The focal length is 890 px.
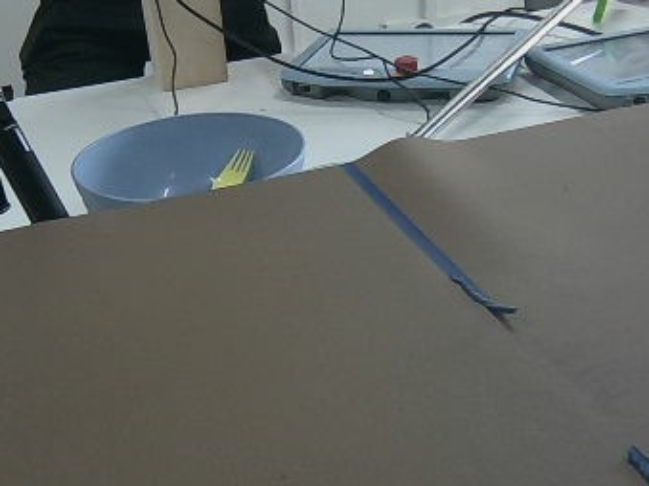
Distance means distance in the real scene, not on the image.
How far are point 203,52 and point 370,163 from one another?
1.991 feet

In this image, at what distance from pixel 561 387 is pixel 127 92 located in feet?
3.05

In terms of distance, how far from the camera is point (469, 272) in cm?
53.0

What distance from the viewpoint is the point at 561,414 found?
0.41 meters

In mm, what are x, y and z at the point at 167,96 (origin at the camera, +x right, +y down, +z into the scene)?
(-212, -197, 1204)

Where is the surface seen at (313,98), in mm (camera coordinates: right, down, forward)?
(-15, -185, 1149)

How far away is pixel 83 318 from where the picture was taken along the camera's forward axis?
1.678 ft

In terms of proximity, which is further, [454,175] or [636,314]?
[454,175]

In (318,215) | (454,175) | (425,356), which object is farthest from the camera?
(454,175)

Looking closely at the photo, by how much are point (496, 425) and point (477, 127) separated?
0.64m

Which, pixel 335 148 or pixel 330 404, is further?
pixel 335 148

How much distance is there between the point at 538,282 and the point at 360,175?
0.636 ft

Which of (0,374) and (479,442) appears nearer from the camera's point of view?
(479,442)

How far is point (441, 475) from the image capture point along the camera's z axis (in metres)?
0.38

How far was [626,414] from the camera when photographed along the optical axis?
16.08 inches

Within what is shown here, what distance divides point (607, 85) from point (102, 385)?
2.517 feet

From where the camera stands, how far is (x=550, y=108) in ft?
3.41

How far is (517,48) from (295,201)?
58.3 centimetres

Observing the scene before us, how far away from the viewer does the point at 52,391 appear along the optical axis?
451 mm

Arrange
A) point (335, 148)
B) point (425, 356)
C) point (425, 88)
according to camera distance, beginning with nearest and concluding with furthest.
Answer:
point (425, 356) → point (335, 148) → point (425, 88)

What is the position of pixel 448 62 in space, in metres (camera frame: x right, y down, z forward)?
(0.158, -0.229, 1.146)

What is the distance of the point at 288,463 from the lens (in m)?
0.39

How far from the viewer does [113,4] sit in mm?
1473
